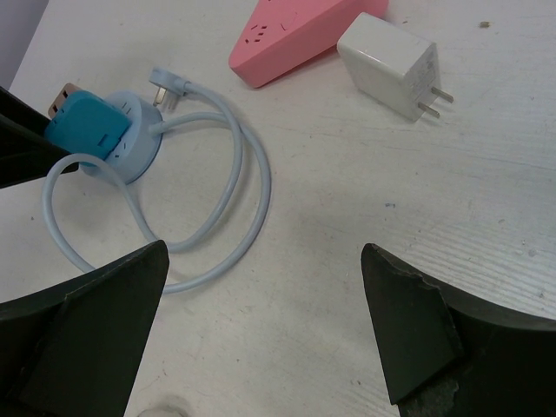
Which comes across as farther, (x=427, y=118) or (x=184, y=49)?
(x=184, y=49)

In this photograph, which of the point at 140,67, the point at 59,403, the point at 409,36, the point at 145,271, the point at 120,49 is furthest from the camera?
the point at 120,49

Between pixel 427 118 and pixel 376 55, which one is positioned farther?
pixel 427 118

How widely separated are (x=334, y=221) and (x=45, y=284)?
1.166 feet

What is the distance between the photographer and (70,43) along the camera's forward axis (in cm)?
52.4

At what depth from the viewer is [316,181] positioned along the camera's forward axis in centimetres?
26.2

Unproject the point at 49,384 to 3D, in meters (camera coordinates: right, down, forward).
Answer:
(-0.051, 0.038, 0.075)

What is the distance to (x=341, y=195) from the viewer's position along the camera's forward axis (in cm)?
25.0

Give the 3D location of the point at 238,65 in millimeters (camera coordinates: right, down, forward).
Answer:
(-34, -126, 289)

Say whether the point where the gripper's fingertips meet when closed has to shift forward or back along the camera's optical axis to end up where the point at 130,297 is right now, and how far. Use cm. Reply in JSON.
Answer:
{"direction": "back", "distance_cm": 3.5}

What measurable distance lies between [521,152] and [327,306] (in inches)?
6.09

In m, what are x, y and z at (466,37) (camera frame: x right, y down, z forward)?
(0.132, -0.123, 0.236)

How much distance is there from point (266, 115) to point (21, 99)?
0.498m

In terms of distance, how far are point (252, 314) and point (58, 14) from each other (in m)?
0.632

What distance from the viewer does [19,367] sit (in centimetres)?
6.6

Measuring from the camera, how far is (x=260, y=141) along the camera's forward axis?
0.981 ft

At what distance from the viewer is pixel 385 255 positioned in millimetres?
125

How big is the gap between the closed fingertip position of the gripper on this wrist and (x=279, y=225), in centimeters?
11.9

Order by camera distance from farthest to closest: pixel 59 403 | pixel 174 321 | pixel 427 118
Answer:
pixel 174 321 > pixel 427 118 > pixel 59 403

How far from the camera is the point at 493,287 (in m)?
0.192

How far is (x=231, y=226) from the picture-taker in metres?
0.289

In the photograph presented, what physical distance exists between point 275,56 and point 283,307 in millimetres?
200

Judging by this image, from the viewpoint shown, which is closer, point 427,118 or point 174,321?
point 427,118

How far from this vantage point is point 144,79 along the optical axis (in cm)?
40.5

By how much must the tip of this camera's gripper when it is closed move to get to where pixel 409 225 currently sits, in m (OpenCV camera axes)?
(0.092, -0.009, 0.073)

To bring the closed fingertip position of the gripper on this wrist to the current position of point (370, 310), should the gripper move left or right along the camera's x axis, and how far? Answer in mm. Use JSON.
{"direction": "right", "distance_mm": 43}

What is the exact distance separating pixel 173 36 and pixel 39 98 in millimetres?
280
